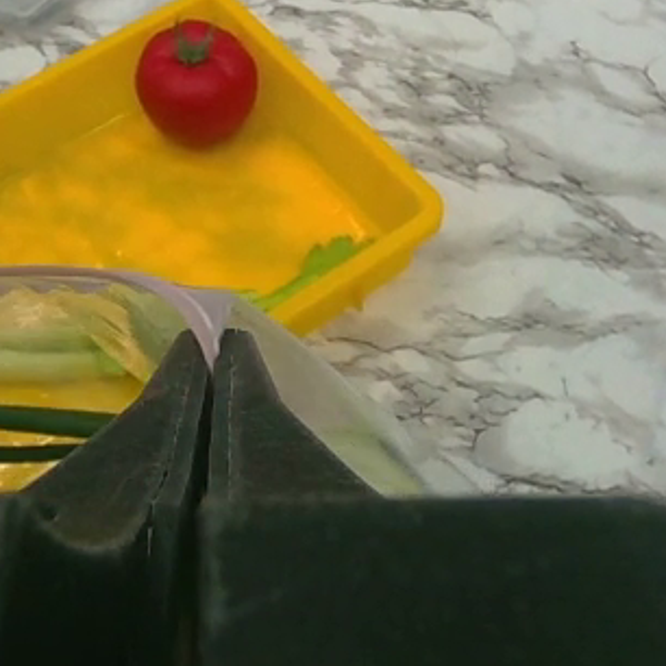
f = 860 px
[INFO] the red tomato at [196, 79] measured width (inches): 3.0
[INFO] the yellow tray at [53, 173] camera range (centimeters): 58.7
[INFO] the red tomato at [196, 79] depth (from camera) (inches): 21.1
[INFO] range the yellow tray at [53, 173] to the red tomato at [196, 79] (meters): 0.126
